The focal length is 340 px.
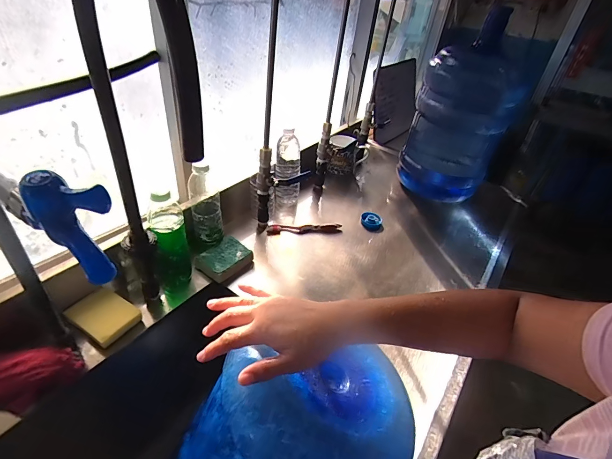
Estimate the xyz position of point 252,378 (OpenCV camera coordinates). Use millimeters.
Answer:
(-52, 146, 335)

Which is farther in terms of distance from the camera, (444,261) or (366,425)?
(444,261)

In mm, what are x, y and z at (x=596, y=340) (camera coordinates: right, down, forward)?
(244, 93, 286)

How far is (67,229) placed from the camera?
9.83 inches

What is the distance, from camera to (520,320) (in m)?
0.367

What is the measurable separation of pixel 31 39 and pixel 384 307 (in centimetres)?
62.7

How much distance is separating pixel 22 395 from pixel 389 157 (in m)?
1.157

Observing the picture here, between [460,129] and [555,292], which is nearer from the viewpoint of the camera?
[460,129]

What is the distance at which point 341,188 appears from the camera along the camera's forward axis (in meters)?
1.102

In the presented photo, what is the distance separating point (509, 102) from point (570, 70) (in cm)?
100.2

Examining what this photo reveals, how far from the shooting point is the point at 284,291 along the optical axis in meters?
0.687

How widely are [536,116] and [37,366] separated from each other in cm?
204.3

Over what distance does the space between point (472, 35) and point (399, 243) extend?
137.7 centimetres

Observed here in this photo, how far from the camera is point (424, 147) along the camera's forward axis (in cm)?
106.5

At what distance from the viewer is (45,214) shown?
9.38 inches

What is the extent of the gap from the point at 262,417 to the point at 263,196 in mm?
517

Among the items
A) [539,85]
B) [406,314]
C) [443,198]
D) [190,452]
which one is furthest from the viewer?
[539,85]

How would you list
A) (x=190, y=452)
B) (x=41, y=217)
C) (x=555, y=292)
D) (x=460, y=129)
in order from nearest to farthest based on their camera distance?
(x=41, y=217)
(x=190, y=452)
(x=460, y=129)
(x=555, y=292)

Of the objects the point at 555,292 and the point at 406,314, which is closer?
the point at 406,314

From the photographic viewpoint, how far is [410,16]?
127.1 cm

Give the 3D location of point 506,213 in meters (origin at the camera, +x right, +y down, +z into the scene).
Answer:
(0.646, -0.050, 1.097)

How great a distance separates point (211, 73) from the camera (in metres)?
0.730

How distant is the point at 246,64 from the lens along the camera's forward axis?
2.591ft
